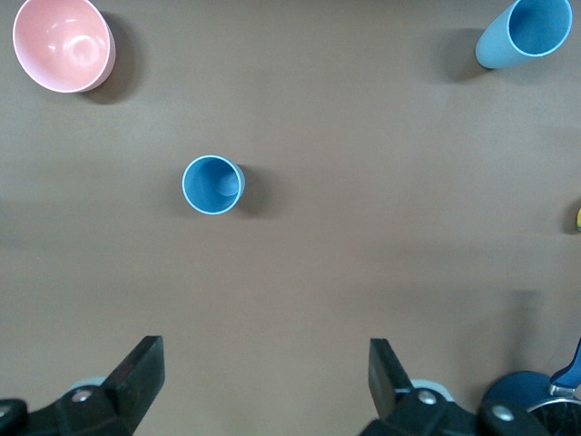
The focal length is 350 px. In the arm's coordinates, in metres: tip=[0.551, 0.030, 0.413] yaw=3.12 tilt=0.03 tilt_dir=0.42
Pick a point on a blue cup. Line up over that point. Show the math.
Blue cup: pixel (212, 182)
Where the gripper would land: (290, 223)
Gap right in the image ≈ -0.123 m
Gap up in the image ≈ 0.069 m
Image right, in the arm's axes = (cos(yaw), sin(yaw)) = (cos(3.12), sin(3.12)) = (-1.000, 0.022)
Image up, in the arm's axes = (-sin(yaw), cos(yaw)) = (-0.022, -1.000)
Move = gap right * image right + gap up * image up = -0.123 * (-1.000, 0.022) + 0.069 * (-0.022, -1.000) = (0.121, -0.072) m
New position = tip + move = (0.551, 0.030) + (0.121, -0.072) = (0.672, -0.042) m
Distance to move = sqrt(0.121^2 + (-0.072)^2) = 0.141 m
Lined up to begin with (within 0.02 m)? 0.141 >= 0.02, so no
